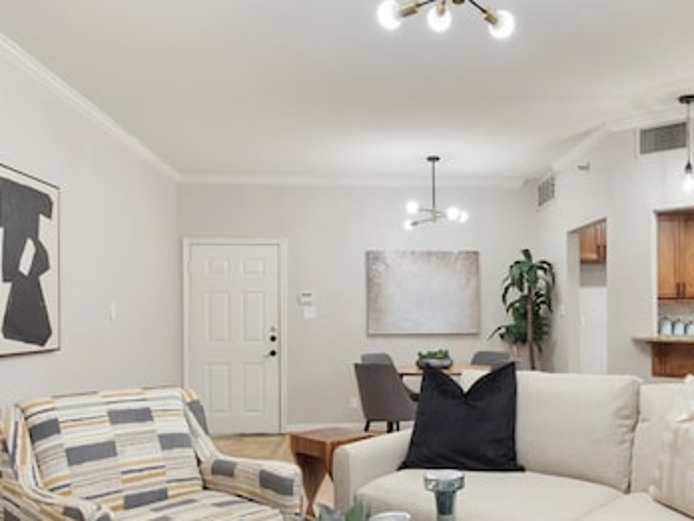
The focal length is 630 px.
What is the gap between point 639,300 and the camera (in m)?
4.38

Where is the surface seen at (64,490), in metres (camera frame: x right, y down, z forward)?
(-0.98, 0.82, 2.33)

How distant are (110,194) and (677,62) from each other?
4031 mm

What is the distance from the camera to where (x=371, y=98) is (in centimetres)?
437

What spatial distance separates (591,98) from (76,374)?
3.87m

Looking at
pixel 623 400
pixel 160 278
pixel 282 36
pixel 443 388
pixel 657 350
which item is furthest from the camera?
pixel 160 278

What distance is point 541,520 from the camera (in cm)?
199

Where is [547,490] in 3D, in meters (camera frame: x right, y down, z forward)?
(0.77, 0.88, 2.27)

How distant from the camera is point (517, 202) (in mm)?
6686

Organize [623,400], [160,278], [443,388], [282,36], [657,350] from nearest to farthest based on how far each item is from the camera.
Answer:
[623,400] < [443,388] < [282,36] < [657,350] < [160,278]

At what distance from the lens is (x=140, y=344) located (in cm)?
561

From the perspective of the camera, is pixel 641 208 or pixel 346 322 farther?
pixel 346 322

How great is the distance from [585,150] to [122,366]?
4142 millimetres

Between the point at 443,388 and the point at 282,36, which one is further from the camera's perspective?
the point at 282,36

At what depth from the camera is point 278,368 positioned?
6.54m

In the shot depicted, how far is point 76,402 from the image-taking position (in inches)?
101

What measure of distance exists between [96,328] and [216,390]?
2.05 m

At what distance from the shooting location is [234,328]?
659cm

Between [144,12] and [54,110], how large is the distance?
133 cm

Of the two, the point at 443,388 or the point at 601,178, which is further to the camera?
the point at 601,178

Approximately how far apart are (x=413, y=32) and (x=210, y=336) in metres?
4.14

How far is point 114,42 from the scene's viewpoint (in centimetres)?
365

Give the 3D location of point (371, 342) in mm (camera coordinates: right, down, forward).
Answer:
(277, 864, 6578)
